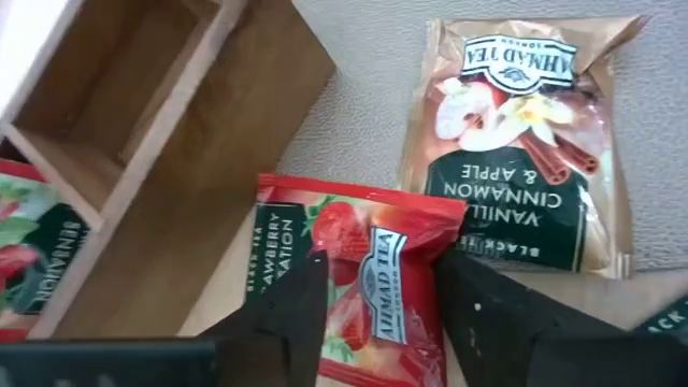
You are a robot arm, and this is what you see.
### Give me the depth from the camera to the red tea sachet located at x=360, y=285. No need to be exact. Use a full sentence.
The range from the camera to the red tea sachet located at x=360, y=285 is 9 centimetres.

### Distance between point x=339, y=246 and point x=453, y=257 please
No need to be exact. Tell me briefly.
Point x=339, y=246 and point x=453, y=257 are 3 centimetres apart.

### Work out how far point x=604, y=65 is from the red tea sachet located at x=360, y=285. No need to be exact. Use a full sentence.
The distance from point x=604, y=65 to the red tea sachet located at x=360, y=285 is 9 centimetres.

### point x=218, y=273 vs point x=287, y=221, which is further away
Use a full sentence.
Between point x=218, y=273 and point x=287, y=221, the greater distance from the camera belongs to point x=218, y=273.

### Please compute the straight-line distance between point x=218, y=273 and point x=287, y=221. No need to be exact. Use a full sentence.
The vector from point x=218, y=273 to point x=287, y=221 has a length of 4 centimetres.

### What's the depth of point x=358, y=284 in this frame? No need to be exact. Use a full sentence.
The estimated depth of point x=358, y=284 from the camera is 9 centimetres.

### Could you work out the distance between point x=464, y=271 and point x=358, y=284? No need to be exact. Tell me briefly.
From point x=464, y=271 to point x=358, y=284 it is 3 centimetres.

